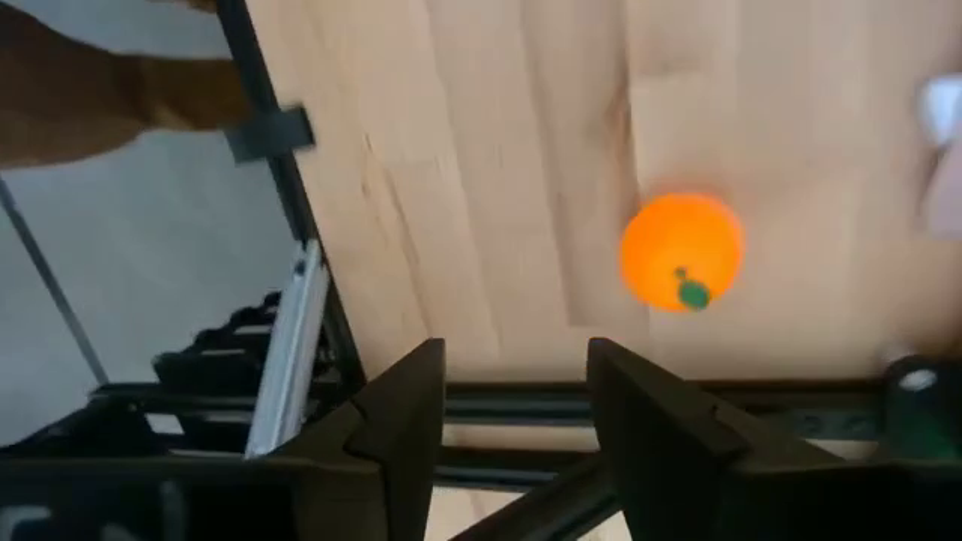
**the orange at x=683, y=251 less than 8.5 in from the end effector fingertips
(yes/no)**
yes

